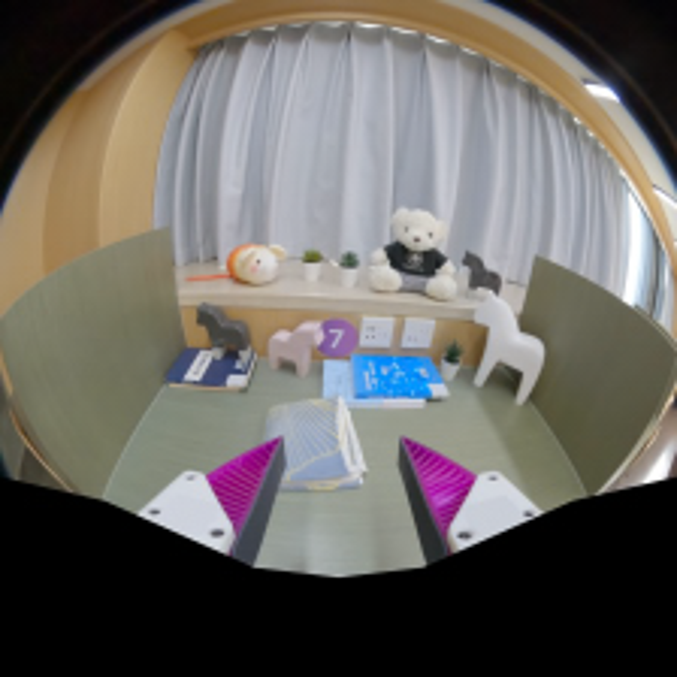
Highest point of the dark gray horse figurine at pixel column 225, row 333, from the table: 179 mm
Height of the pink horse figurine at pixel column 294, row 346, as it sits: 146 mm
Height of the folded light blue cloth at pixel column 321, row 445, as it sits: 28 mm
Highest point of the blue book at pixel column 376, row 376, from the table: 29 mm
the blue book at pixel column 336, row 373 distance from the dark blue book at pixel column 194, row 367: 384 mm
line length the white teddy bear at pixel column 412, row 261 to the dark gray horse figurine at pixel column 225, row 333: 538 mm
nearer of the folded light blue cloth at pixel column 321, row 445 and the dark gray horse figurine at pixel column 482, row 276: The folded light blue cloth
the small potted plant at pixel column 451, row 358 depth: 698 mm
